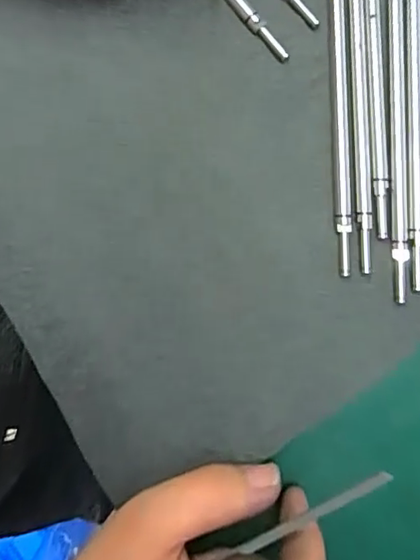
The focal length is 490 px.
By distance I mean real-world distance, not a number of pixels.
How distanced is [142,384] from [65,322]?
44 millimetres

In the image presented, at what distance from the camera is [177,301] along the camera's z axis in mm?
238

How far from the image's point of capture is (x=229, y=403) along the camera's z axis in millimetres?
242

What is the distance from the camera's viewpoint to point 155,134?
22.8cm

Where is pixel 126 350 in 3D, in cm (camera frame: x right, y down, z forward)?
(-3.7, 2.7, 24.2)

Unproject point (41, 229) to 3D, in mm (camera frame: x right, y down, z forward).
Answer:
(-78, -27, 236)

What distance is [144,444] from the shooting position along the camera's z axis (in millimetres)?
245

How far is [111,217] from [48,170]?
0.04 metres

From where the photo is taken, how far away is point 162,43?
0.23 meters

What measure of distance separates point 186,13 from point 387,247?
0.15m

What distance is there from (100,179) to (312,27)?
12.9 centimetres

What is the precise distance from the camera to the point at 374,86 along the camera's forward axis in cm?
22.1

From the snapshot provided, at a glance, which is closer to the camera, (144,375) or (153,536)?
(153,536)

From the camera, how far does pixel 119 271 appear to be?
0.24 metres

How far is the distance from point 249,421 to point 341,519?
2.22 inches

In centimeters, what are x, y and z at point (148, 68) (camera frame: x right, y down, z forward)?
(-3.1, -10.5, 22.7)

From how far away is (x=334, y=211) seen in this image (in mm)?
225

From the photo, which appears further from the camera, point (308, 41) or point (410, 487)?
point (410, 487)

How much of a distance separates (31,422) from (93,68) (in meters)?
0.27

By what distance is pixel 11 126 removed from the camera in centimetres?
23.1
